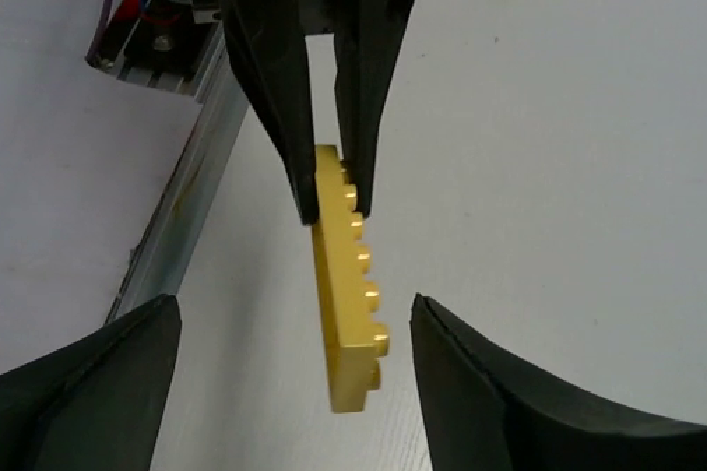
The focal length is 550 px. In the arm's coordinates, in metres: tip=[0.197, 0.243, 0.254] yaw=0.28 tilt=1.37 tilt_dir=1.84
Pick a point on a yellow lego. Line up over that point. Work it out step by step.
Yellow lego: pixel (355, 341)
Going straight down, the gripper lands at: (295, 441)
Gap right in the picture ≈ 0.017 m
Gap up in the picture ≈ -0.011 m (measured in the arm's xy plane; from this camera angle, the point appears above the landing spot)
Picture right, in the arm's axes = (cos(yaw), sin(yaw)) = (cos(0.28), sin(0.28)) = (0.961, 0.276)
Picture up, in the arm's axes = (-sin(yaw), cos(yaw)) = (-0.276, 0.961)
Move = gap right × picture right + gap up × picture up = 0.017 × (0.961, 0.276) + (-0.011) × (-0.276, 0.961) = (0.019, -0.006) m
Target = tip + move = (0.197, 0.243) + (0.019, -0.006) = (0.216, 0.237) m
Distance to move = √(0.019² + (-0.006)²) = 0.01992 m
Lined up to begin with (within 0.02 m)? 0.01992 < 0.02, so yes
